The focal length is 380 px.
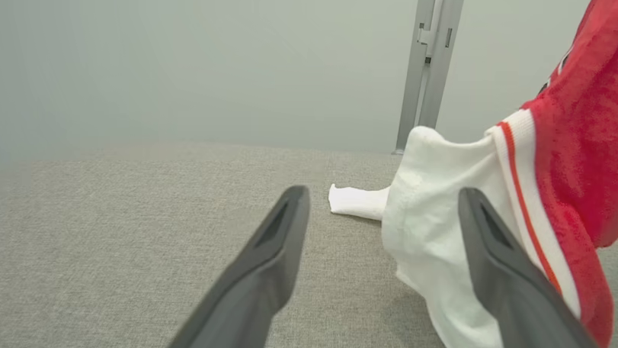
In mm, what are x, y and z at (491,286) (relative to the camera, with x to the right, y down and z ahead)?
(40, 25, 76)

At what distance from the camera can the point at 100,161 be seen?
44.3cm

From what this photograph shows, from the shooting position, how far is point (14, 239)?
1.064 feet

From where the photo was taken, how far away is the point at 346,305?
0.842ft

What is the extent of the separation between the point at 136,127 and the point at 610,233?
0.848 meters

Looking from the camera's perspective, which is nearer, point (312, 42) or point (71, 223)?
point (71, 223)

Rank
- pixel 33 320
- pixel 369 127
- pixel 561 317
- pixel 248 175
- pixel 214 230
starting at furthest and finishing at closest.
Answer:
1. pixel 369 127
2. pixel 248 175
3. pixel 214 230
4. pixel 33 320
5. pixel 561 317

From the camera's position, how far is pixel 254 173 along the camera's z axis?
0.420 metres

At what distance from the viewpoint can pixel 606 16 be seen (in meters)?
0.141

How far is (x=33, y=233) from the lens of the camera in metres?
0.330

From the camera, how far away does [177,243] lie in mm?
314

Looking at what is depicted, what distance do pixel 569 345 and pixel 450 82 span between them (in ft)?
2.436

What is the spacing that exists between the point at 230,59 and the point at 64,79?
1.073 ft

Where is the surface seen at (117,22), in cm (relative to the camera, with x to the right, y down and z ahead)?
(-34.4, -27.6, 73.5)

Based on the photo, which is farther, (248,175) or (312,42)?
(312,42)

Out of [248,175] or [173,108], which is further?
[173,108]

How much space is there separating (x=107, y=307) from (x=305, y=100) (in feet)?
1.899

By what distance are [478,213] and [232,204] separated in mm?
295

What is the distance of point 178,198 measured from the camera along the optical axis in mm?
372

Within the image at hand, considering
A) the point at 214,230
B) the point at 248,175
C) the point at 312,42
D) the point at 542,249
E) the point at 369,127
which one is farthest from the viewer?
the point at 369,127

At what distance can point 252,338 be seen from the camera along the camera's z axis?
7.1 centimetres

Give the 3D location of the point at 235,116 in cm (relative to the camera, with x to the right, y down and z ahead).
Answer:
(-14.7, -11.9, 80.2)

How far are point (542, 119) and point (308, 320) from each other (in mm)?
186
